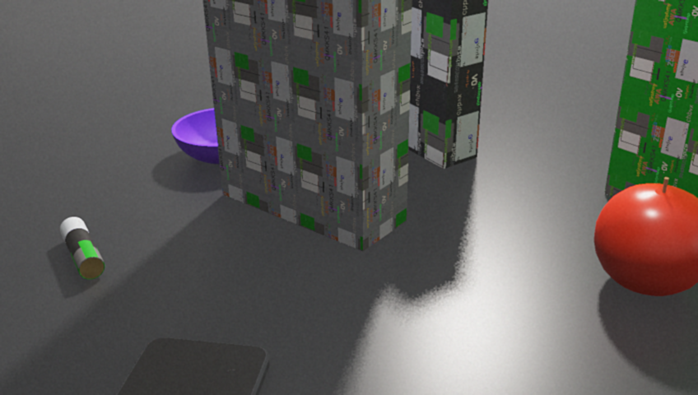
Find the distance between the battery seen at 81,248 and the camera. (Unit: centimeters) 55.2 cm
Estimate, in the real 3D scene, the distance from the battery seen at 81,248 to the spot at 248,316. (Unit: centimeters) 13.7 cm
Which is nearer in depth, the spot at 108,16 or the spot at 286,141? the spot at 286,141
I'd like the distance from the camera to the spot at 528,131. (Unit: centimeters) 76.9 cm
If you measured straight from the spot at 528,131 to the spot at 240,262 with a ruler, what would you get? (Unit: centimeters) 34.6 cm
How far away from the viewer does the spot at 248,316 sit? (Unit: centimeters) 50.9 cm
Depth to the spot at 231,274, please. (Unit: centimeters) 55.3 cm
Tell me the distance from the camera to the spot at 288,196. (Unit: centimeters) 60.5 cm
